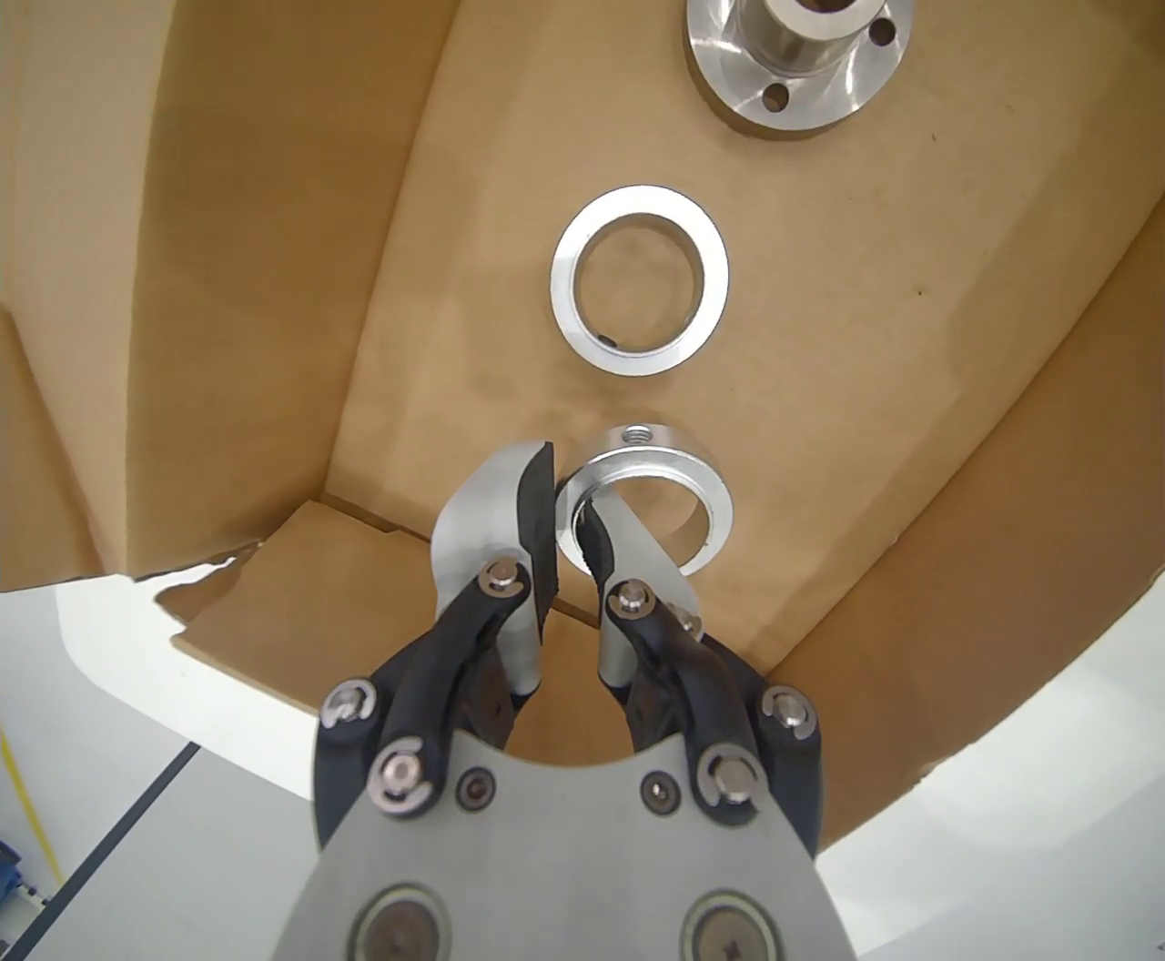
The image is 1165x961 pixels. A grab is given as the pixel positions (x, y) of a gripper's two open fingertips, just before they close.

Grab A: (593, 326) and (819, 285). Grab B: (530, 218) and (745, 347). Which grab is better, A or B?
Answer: B

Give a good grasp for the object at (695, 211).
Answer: [[522, 254], [752, 323]]

